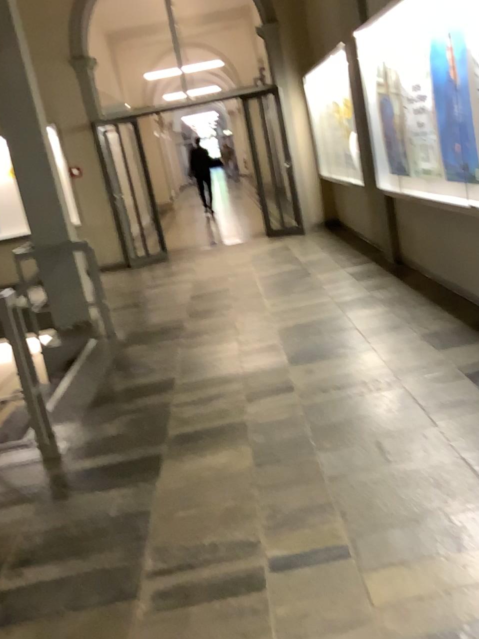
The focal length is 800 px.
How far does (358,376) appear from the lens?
4706mm

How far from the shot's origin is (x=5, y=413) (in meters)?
4.91

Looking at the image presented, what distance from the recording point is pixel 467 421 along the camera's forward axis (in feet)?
12.2

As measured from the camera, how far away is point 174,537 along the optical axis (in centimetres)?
315

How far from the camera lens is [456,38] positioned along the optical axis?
16.0 ft

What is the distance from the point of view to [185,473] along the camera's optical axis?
3.81 meters

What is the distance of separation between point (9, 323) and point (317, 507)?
2.30 metres

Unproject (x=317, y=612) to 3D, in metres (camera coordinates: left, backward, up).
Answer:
(-0.24, -2.44, -0.91)

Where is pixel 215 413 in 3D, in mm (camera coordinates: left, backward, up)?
(135, -4583, -541)

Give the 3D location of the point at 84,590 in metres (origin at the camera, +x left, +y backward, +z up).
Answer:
(0.56, -2.89, -0.98)

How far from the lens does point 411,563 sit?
102 inches

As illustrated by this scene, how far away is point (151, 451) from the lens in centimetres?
422

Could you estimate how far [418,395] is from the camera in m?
4.21
